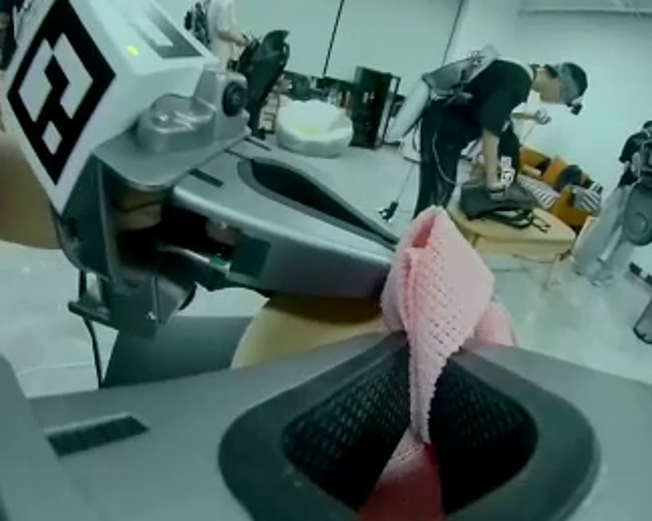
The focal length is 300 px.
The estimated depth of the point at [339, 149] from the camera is 3.25 m.
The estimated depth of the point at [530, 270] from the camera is 2.02 m.
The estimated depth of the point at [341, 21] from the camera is 3.28 m.
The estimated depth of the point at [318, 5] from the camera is 3.14 m.
